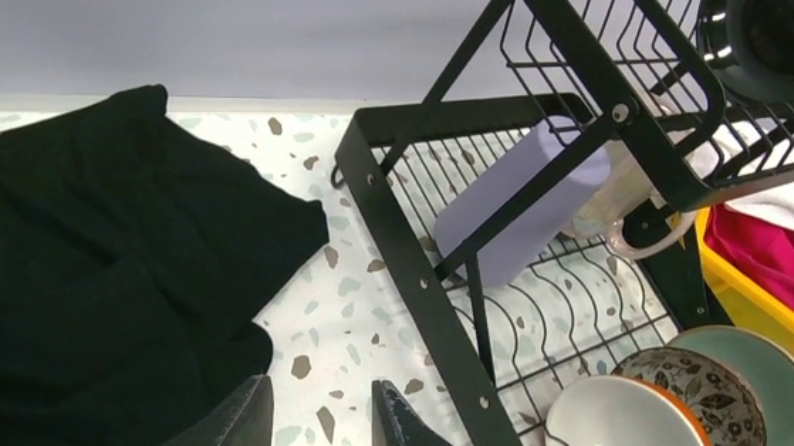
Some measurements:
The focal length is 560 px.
The gap between the jaw tips and the patterned bowl @ [716, 394] is about 417 mm.
The lateral shift required before the jaws line up with the dish rack @ [580, 39] is 121 mm to the right.
Horizontally, the black cloth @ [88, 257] is offset from the gripper to the left.
The forward distance from the fingertips along the approach axis to the dish rack @ [580, 39] is 190 mm.
